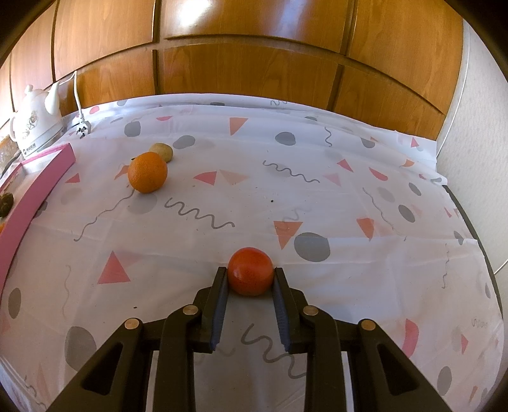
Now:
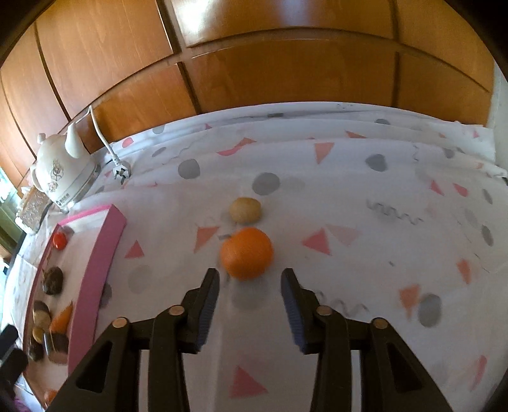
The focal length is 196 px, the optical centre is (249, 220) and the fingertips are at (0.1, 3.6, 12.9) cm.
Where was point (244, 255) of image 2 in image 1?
[141, 165]
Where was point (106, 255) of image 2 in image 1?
[50, 180]
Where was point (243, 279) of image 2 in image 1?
[140, 192]
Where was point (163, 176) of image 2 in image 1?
[113, 133]
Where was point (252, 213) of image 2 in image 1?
[163, 153]
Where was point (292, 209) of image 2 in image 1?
[196, 158]
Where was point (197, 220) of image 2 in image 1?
[125, 161]
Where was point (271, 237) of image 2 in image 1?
[170, 169]
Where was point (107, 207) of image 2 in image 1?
[64, 145]
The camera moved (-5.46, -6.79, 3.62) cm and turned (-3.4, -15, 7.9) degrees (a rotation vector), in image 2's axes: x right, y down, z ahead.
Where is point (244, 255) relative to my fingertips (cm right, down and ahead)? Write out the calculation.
In image 1: (141, 165)
Lens distortion: large, but it mostly cancels out here
With the camera's turn undone = (141, 165) rotated by (3.4, 15, -7.9) degrees = (193, 169)
Parallax in y = 169 - 255 = -86 px
Pixels from centre = 169 - 220 = -51 px
Depth = (focal length · move down - pixels from centre · move ahead) / parallax = (196 · (-6.79) - (-51) · 3.62) / (-86) = (-1330.84 - (-184.62)) / (-86) = -1146.22 / (-86) = 13.3 cm
Right of the camera = (x - centre x) · depth / focal length = (244 - 249) · 13.3 / 196 = -0.3 cm
Down from the camera = (y - centre y) · depth / focal length = (255 - 220) · 13.3 / 196 = 2.4 cm
From the fingertips = (right, down, depth) - fingertips = (-0.3, 2.4, 13.3) - (0.1, 3.6, 12.9) = (-0.4, -1.2, 0.4) cm
Between the fingers? maybe
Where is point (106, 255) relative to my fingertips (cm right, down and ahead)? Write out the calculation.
In image 1: (50, 180)
Lens distortion: too large to triangulate
Estimated depth ≈ 16.7 cm
Right of the camera ≈ -15.4 cm
Down from the camera ≈ 3.7 cm
From the fingertips = (right, down, depth) - fingertips = (-15.4, 3.7, 16.7) - (0.1, 3.6, 12.9) = (-15.5, 0.1, 3.8) cm
Between the fingers? no
